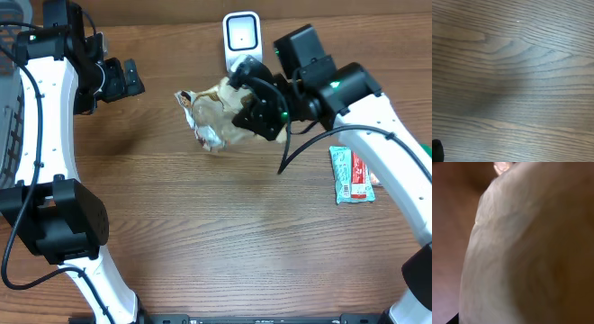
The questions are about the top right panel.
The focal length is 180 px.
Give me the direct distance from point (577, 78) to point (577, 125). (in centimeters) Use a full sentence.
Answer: The 3D distance between point (577, 78) and point (577, 125) comes to 8.0 cm.
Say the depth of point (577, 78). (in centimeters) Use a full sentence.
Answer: The depth of point (577, 78) is 26.8 cm.
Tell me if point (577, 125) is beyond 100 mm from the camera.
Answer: yes
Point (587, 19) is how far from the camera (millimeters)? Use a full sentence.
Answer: Point (587, 19) is at a depth of 254 mm.
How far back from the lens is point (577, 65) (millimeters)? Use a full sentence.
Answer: Measured from the camera, point (577, 65) is 265 mm away.
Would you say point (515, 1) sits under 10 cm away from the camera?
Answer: no
